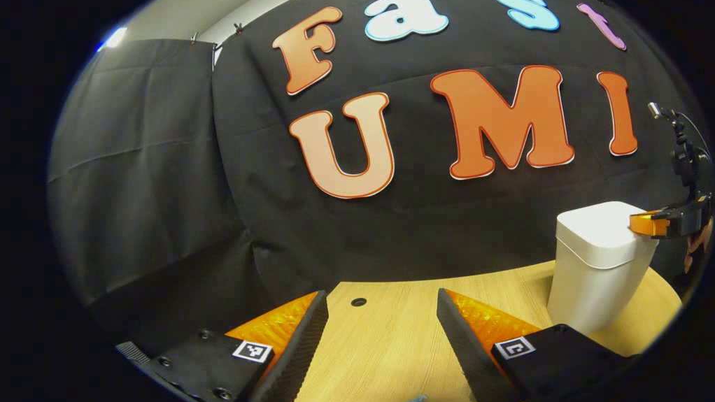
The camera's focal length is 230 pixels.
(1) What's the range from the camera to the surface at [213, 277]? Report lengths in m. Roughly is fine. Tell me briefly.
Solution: The surface at [213, 277] sits 0.56 m from the camera.
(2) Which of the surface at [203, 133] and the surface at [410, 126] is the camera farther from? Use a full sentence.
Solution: Of the surface at [203, 133] and the surface at [410, 126], the one sitting further away is the surface at [203, 133].
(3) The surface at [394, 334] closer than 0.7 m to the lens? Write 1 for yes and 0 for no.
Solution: 1
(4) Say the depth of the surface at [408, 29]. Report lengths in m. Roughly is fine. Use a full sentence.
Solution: The distance between the lens and the surface at [408, 29] is 0.43 m.
